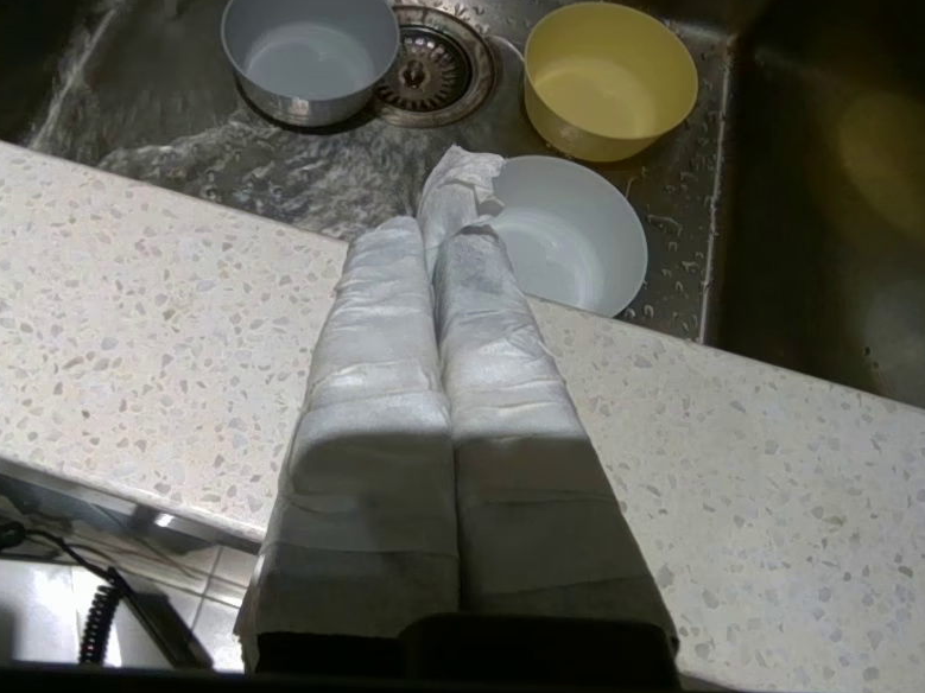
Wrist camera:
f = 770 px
Can you estimate how wide the drain strainer actually is? A rough figure will do.
Answer: roughly 0.07 m
Is the yellow bowl @ [613, 77] small enough across to fit a 0.05 m opening? Reply YES or NO.
Answer: NO
distance from camera to the yellow bowl @ [613, 77]? A rough figure will do.
Answer: Approximately 0.55 m.
